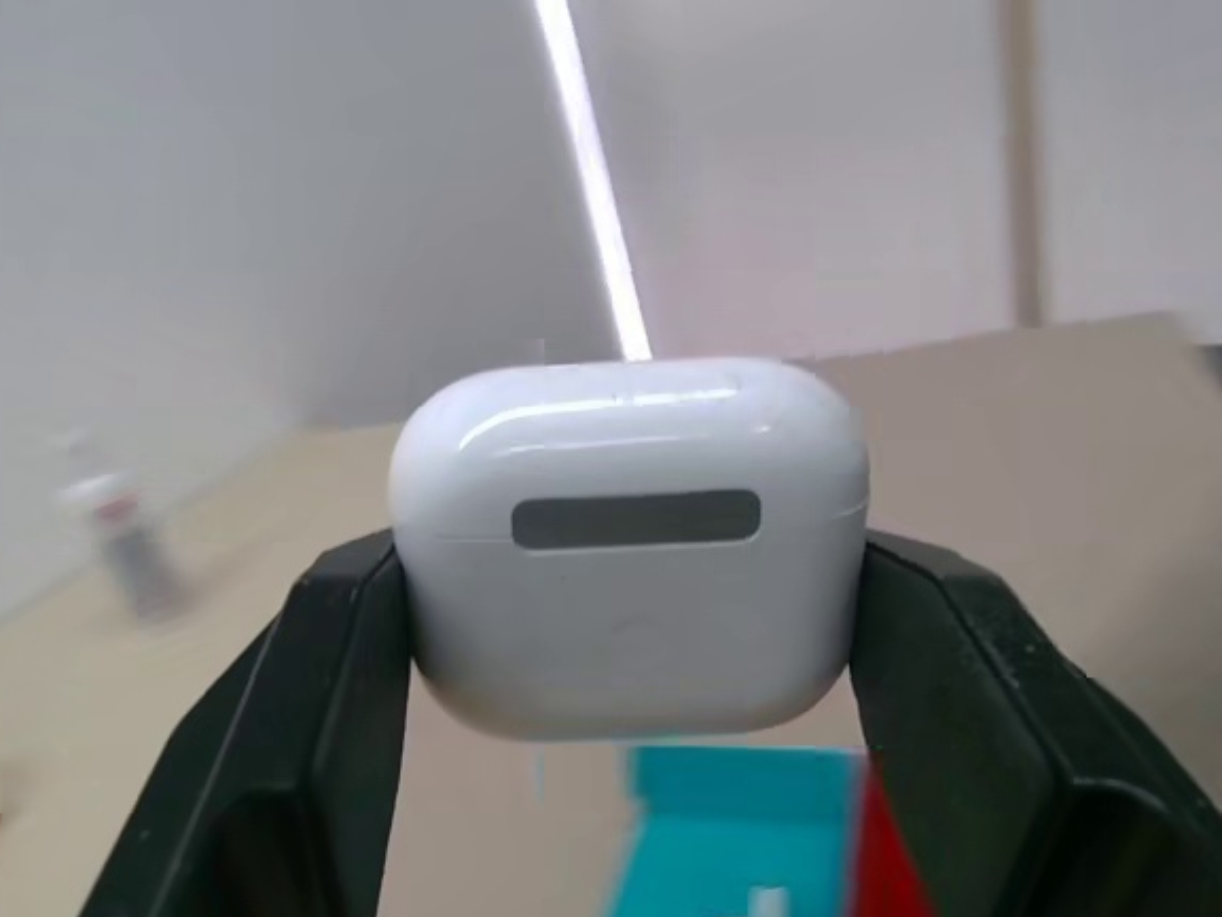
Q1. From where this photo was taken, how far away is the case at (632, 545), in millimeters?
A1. 84

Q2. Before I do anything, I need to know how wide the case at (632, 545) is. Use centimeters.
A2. 4.8

